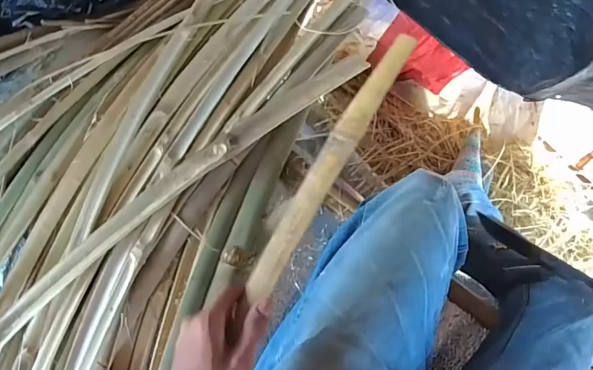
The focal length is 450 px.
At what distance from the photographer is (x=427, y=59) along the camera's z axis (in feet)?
3.027

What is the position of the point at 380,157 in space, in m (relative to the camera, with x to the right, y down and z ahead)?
(0.210, -0.071, 1.112)

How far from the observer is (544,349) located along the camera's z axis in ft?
1.610

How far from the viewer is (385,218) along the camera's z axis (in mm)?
561

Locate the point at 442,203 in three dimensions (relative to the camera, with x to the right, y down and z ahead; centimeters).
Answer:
(19.0, 2.3, 56.3)

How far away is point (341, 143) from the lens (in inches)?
16.92

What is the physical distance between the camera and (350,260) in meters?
0.535

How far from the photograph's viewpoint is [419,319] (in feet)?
1.657

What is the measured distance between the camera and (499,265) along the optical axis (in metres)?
0.673

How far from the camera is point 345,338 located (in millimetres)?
466

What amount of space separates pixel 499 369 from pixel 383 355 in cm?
17.6

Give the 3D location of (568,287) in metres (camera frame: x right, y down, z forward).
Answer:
(0.393, 0.150, 0.550)

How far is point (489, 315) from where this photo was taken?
1.975ft

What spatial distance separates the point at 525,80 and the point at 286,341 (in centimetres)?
61.6
